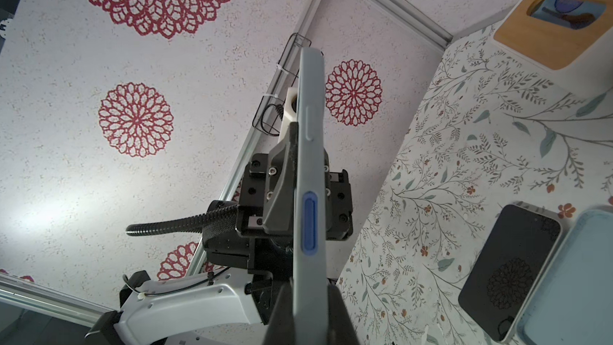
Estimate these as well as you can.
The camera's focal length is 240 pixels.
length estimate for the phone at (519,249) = 15.2 cm
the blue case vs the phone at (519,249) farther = The phone
